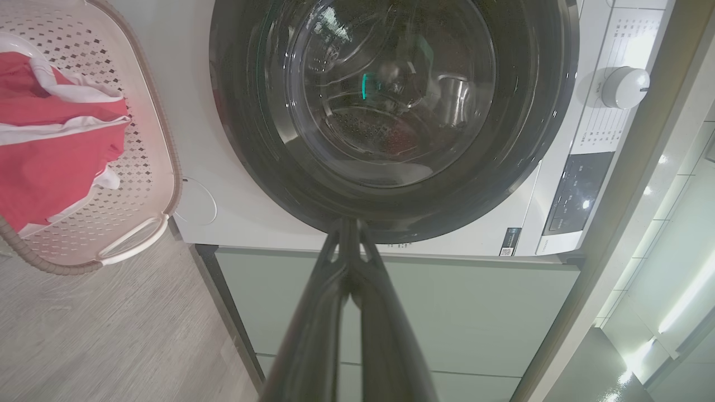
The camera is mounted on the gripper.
As far as I can tell, the spot at pixel (268, 57) is 39.2 centimeters from the camera.
The straight-line distance between the door located at (391, 111) and the spot at pixel (542, 47) is 21.8 centimeters.
Of the spot at pixel (245, 99) and the spot at pixel (483, 223), the one with the larger depth is the spot at pixel (483, 223).
Looking through the camera, the door located at (391, 111) is about 45.6 centimeters away.
